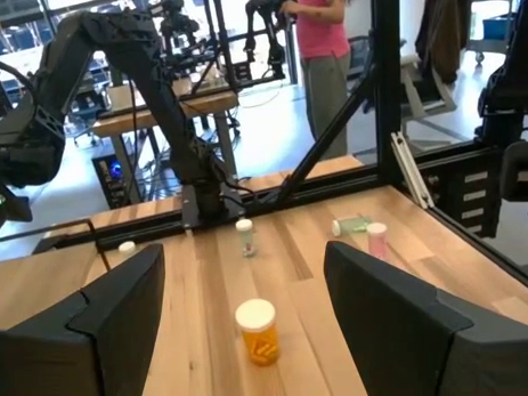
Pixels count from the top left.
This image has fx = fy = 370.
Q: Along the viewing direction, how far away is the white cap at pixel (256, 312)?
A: roughly 0.420 meters
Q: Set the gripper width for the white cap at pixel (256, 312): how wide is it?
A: roughly 0.045 meters
